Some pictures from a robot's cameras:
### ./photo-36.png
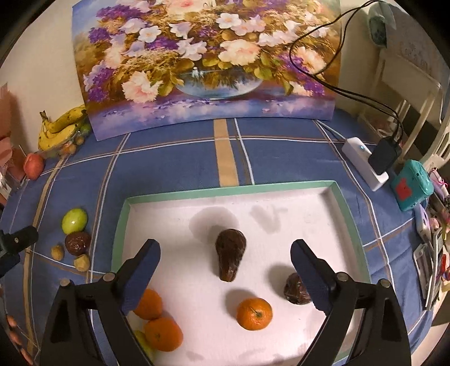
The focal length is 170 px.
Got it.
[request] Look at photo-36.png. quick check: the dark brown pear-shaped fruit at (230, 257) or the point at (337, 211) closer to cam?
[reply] The dark brown pear-shaped fruit at (230, 257).
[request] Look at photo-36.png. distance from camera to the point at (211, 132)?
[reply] 31.2 centimeters.
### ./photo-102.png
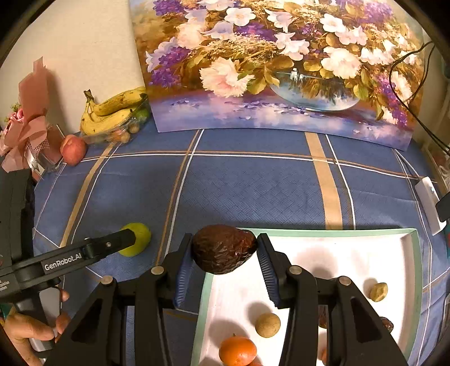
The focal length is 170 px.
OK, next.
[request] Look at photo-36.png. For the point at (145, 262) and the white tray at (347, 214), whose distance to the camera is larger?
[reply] The white tray at (347, 214).
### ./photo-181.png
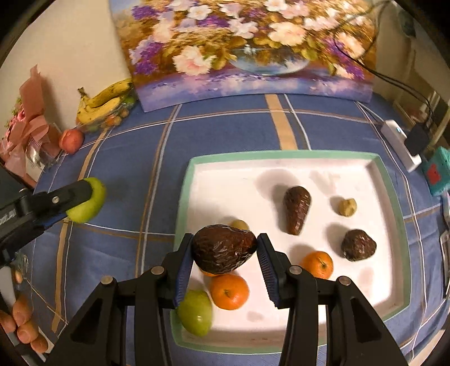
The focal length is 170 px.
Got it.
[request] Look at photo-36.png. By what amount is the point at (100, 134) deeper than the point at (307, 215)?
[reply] 10.2 centimeters.
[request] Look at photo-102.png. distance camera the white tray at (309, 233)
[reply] 16.3 centimeters.
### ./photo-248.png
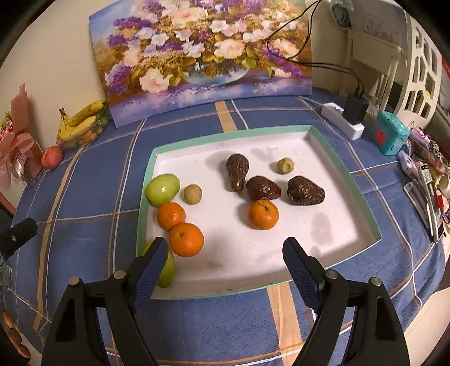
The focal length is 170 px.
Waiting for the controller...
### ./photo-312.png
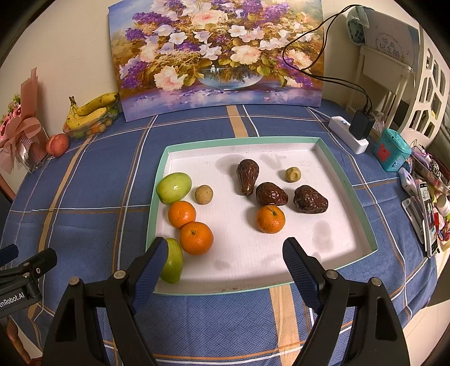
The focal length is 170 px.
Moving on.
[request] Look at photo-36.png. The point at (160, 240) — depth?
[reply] 19.8 centimeters.
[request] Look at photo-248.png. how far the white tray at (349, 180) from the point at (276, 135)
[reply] 14.7 centimeters.
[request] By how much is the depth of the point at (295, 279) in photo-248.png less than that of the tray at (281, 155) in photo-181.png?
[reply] 12.9 centimeters.
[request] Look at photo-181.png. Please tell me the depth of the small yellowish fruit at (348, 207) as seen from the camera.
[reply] 16.8 centimeters.
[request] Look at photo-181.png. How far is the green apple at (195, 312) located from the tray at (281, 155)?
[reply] 20.9 centimeters.
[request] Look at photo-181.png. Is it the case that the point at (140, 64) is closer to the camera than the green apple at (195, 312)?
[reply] No.
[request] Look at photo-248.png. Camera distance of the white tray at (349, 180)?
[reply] 20.5 centimeters.
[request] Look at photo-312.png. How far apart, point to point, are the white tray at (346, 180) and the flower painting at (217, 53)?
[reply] 40.3 centimeters.
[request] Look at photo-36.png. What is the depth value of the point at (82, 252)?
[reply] 17.5 centimeters.
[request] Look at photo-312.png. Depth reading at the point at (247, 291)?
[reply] 15.8 centimeters.
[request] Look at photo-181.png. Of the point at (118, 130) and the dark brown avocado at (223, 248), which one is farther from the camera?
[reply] The point at (118, 130).
